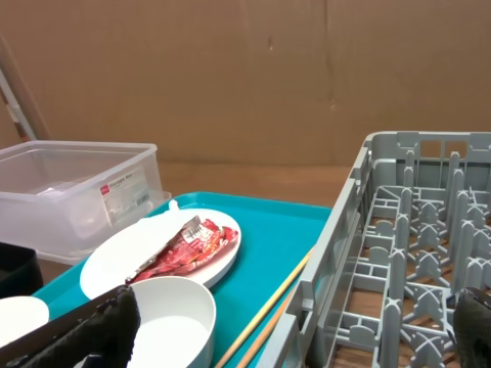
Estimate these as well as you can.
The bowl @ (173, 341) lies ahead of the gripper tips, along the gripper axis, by 138 mm.
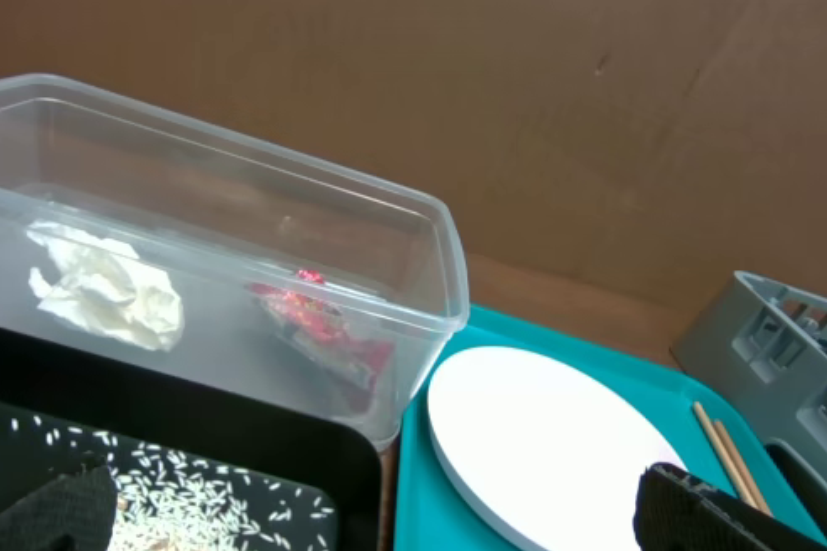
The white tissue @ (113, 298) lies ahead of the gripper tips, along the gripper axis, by 172 mm.
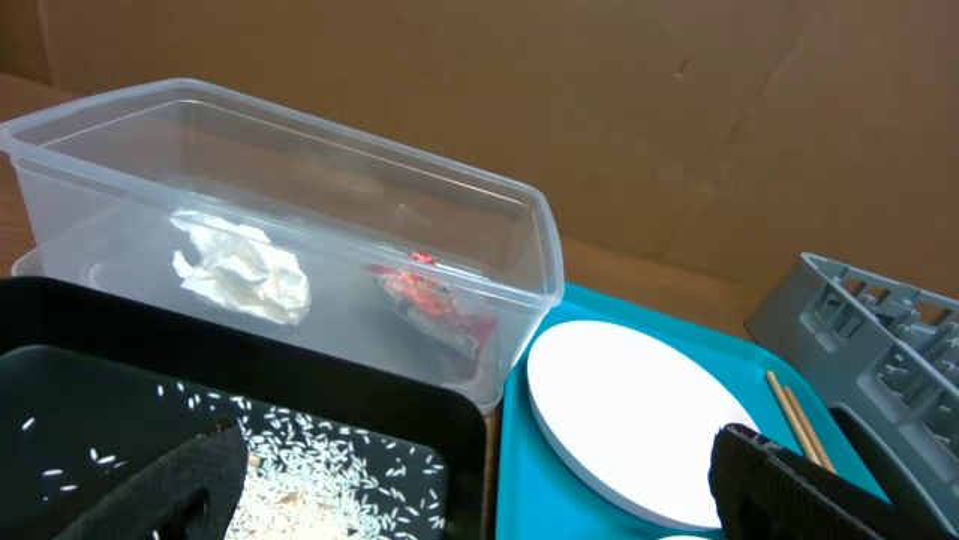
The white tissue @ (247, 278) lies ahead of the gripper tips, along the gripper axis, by 174 mm.
